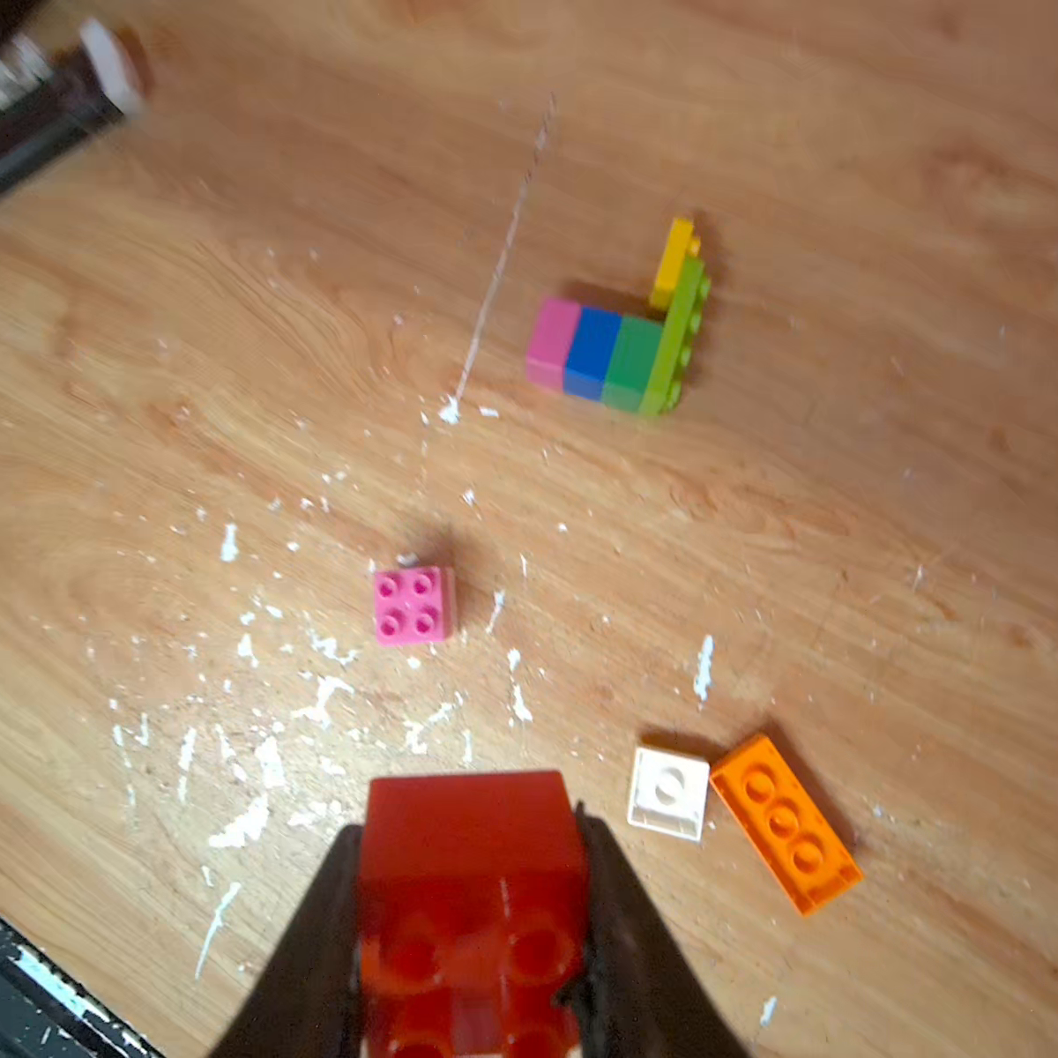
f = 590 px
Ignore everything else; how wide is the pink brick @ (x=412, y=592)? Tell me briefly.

The width of the pink brick @ (x=412, y=592) is 3.7cm.

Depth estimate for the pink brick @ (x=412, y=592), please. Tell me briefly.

The camera is separated from the pink brick @ (x=412, y=592) by 27.5cm.

